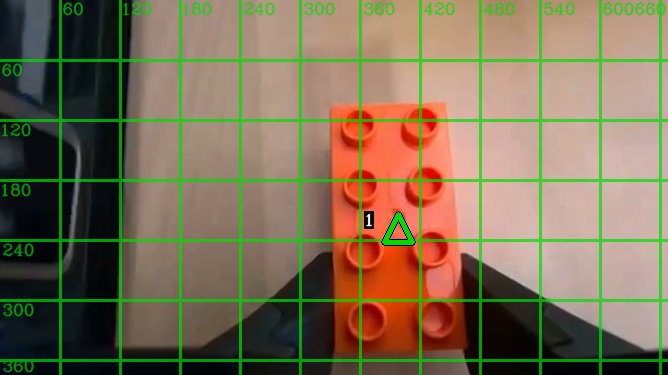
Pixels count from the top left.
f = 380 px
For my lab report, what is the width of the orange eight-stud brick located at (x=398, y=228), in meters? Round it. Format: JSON {"answer_m": 0.03}
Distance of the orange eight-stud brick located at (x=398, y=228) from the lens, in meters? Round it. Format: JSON {"answer_m": 0.09}
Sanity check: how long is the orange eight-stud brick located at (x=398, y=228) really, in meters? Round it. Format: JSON {"answer_m": 0.06}
